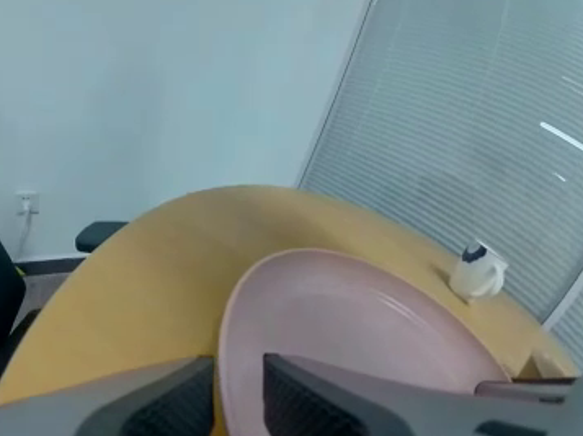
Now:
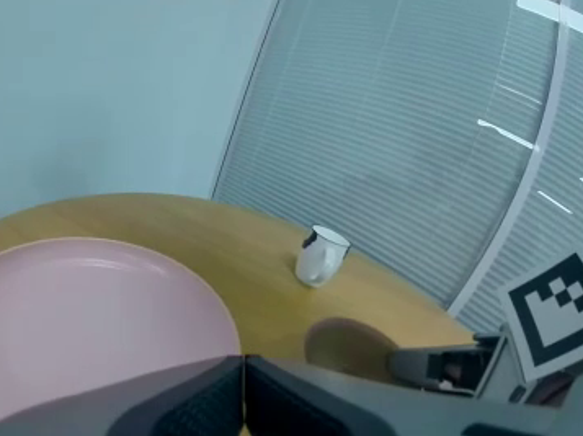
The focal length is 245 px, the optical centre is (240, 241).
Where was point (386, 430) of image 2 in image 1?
on the gripper
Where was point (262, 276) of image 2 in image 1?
[436, 295]
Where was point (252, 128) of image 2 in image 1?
[348, 121]
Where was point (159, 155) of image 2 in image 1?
[249, 145]
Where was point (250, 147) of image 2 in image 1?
[346, 142]
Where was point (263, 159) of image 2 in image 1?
[361, 155]
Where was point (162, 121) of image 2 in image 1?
[255, 108]
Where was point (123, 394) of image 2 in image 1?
on the gripper
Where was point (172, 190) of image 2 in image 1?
[258, 182]
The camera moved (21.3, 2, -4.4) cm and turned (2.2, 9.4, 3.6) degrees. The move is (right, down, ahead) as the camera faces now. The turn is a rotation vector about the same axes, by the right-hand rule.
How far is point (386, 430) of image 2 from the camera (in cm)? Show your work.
In image 1: it moves with the camera, so can't triangulate
Estimated depth: about 4.9 cm
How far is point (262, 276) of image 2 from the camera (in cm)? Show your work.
In image 1: (436, 295)
Lens distortion: too large to triangulate
Estimated depth: about 39.8 cm
